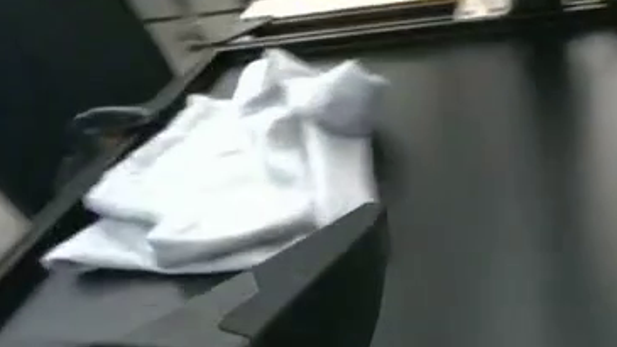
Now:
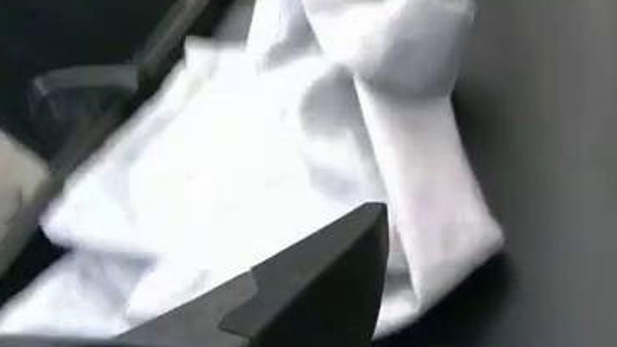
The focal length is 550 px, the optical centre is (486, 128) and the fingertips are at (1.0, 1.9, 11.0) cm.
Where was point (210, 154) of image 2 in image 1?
[202, 164]
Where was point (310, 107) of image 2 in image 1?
[272, 136]
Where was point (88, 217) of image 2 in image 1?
[114, 197]
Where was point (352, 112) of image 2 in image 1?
[300, 139]
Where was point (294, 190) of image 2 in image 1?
[257, 184]
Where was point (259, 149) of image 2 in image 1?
[236, 161]
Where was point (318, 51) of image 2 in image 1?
[283, 103]
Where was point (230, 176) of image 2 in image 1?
[215, 176]
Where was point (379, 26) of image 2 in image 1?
[324, 88]
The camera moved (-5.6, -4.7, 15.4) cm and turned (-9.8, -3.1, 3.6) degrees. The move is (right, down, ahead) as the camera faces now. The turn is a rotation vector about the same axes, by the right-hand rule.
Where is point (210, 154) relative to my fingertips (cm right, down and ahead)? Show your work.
Match in image 1: (202, 164)
Lens distortion: small
Corrected for the turn = (202, 164) rotated by (9.8, 3.1, -3.6) degrees = (238, 86)
Disparity in y = 86 − 154 = -68 px
Pixels from centre = 86 − 128 = -42 px
Depth = (focal length × move down − pixels from centre × move ahead) ÷ disparity = (550 × (-4.7) − (-42) × 15.4) ÷ (-68) = (-2585 − (-646.8)) ÷ (-68) = -1938.2 ÷ (-68) = 28.5 cm
Right of the camera ≈ -14.5 cm
Down from the camera ≈ 1.4 cm
Offset = (right, down, depth) − fingertips = (-14.5, 1.4, 28.5) − (1.0, 1.9, 11.0) = (-15.5, -0.5, 17.5) cm
Between the fingers? no
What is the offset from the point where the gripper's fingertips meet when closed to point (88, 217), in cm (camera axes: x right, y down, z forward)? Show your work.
Match in image 1: (114, 197)
Lens distortion: small
Corrected for the turn = (114, 197) rotated by (9.8, 3.1, -3.6) degrees = (161, 123)
Disparity in y = 123 − 217 = -94 px
Pixels from centre = 123 − 128 = -5 px
Depth = (focal length × move down − pixels from centre × move ahead) ÷ disparity = (550 × (-4.7) − (-5) × 15.4) ÷ (-94) = (-2585 − (-77)) ÷ (-94) = -2508 ÷ (-94) = 26.7 cm
Right of the camera ≈ -19.6 cm
Down from the camera ≈ 4.4 cm
Offset = (right, down, depth) − fingertips = (-19.6, 4.4, 26.7) − (1.0, 1.9, 11.0) = (-20.6, 2.5, 15.7) cm
Between the fingers? no
